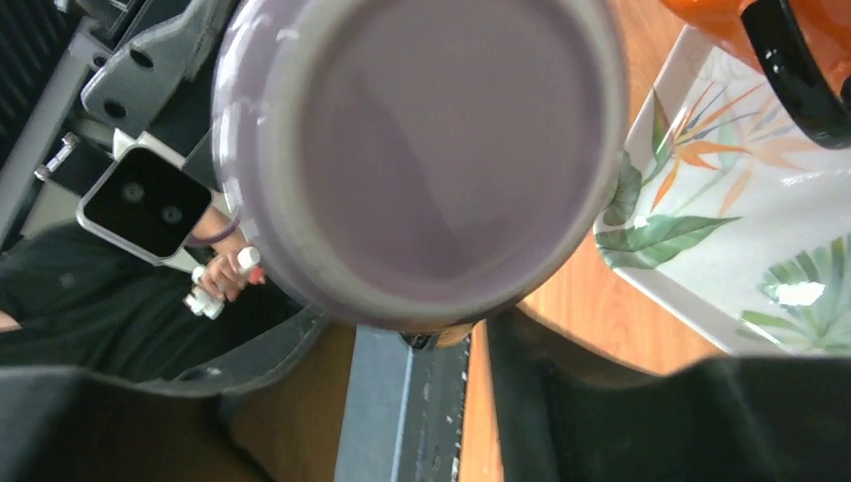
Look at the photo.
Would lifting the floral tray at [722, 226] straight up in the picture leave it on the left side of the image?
no
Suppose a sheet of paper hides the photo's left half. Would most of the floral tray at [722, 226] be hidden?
no
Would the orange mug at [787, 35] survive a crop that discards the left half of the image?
yes
